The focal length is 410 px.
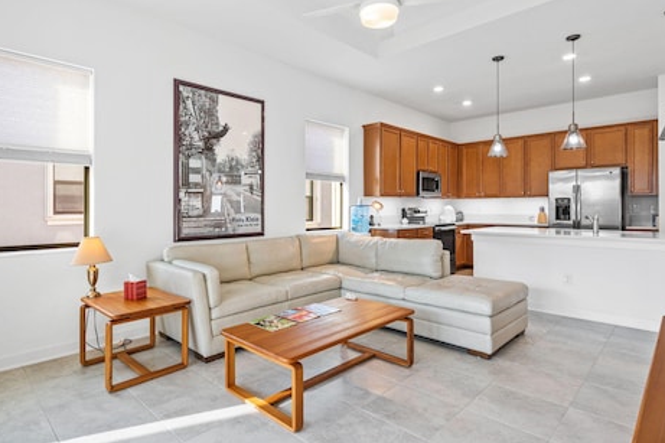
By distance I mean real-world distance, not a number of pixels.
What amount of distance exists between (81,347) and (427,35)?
4216 mm

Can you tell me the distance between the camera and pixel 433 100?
656 centimetres

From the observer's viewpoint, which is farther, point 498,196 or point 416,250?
point 498,196

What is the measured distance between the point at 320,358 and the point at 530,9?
3.42 m

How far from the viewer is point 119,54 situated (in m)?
3.34

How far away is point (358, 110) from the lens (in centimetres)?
592

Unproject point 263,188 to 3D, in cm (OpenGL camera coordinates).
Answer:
(-80, 39, -460)

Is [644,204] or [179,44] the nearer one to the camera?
[179,44]

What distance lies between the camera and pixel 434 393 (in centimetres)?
275

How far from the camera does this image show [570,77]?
17.8 feet

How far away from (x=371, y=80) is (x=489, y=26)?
1.89 meters

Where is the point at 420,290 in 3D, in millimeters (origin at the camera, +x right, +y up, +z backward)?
(762, -591, -3677)

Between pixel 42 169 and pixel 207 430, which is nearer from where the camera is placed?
pixel 207 430

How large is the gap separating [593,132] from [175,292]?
256 inches

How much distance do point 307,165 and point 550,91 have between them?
12.8 ft

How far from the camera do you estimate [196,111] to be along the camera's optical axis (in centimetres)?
391

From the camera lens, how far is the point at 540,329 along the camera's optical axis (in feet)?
13.2

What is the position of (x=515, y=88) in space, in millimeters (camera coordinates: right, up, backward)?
(2674, 1966, -5948)

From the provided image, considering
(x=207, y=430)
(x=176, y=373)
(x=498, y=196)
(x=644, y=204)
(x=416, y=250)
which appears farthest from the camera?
(x=498, y=196)

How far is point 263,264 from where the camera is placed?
4.23 metres

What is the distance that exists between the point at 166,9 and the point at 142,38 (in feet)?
1.12

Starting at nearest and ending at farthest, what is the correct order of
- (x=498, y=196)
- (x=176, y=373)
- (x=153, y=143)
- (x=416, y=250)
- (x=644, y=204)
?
(x=176, y=373)
(x=153, y=143)
(x=416, y=250)
(x=644, y=204)
(x=498, y=196)

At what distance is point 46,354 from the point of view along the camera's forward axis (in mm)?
3102
